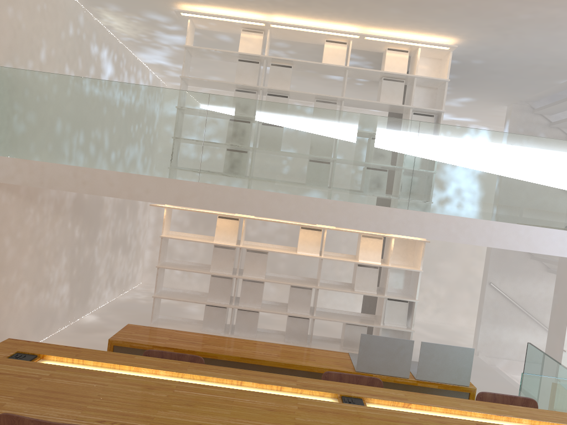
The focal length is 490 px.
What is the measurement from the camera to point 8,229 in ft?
15.4

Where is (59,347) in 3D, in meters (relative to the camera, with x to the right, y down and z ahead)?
(-1.03, 0.62, 2.25)

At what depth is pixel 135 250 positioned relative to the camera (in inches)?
350

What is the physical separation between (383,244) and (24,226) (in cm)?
428

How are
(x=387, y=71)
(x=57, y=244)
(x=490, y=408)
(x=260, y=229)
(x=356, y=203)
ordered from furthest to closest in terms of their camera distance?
(x=260, y=229) → (x=57, y=244) → (x=387, y=71) → (x=356, y=203) → (x=490, y=408)

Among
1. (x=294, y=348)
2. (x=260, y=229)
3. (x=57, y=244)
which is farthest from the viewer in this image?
(x=260, y=229)

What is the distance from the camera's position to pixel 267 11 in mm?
5039

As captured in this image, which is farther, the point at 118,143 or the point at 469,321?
the point at 469,321

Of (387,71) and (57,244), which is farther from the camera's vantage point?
(57,244)

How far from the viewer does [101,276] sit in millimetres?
7341

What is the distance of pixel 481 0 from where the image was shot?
417cm

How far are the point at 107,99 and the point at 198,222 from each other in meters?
5.41

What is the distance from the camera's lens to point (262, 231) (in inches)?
374

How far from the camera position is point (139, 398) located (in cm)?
184

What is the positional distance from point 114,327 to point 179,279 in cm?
300

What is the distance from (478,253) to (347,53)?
18.4 ft

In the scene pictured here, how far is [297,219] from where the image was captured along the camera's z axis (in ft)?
13.5

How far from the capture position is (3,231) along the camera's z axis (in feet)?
15.2

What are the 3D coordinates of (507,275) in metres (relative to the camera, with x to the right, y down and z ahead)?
(3.44, 0.96, 7.53)

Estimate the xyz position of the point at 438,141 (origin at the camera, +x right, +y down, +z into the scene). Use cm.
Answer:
(133, -61, 421)

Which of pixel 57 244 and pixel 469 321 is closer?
pixel 57 244

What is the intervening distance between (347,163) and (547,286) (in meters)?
5.07

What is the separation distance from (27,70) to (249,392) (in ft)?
11.8
